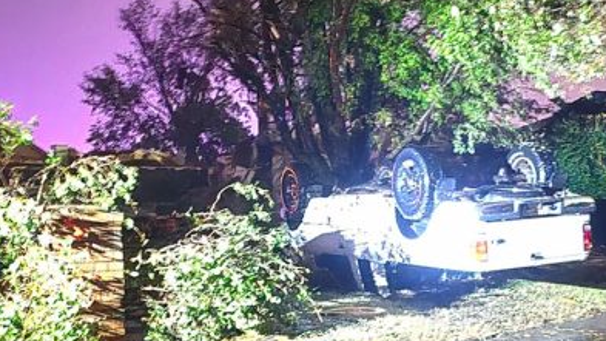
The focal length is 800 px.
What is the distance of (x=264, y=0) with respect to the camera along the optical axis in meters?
14.3

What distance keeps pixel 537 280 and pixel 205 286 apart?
259 inches

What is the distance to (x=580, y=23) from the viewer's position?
1159 cm

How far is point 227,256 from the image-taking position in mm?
8017

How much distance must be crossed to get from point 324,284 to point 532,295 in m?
3.47

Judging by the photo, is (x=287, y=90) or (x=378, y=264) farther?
(x=287, y=90)

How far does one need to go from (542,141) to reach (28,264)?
554 inches

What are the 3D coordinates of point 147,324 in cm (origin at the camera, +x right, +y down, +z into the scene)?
(-162, 162, 861)

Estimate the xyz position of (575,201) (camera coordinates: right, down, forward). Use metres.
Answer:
(3.67, 0.42, 10.44)

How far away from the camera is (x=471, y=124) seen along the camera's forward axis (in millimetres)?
13080

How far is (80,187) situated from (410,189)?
14.2 ft

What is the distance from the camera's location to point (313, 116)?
1455 centimetres

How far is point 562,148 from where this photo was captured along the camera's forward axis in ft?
61.7

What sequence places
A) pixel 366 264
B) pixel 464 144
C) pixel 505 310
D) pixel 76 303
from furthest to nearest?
pixel 464 144, pixel 366 264, pixel 505 310, pixel 76 303

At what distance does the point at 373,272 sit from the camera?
11528 mm

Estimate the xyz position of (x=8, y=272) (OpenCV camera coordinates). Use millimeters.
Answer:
(-2421, 841, 6872)

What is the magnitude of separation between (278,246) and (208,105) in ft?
43.6

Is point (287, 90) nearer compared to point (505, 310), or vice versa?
point (505, 310)

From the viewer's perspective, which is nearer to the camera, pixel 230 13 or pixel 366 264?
pixel 366 264

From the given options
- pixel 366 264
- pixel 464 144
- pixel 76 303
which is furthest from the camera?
pixel 464 144

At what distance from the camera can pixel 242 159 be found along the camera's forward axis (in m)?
20.8

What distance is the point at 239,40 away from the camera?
1510 cm

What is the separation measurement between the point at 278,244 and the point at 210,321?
111 cm
